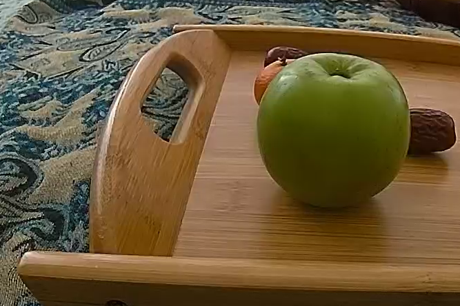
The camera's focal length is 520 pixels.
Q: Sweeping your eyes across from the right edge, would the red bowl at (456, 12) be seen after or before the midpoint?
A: before
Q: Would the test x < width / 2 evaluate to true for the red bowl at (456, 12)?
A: no
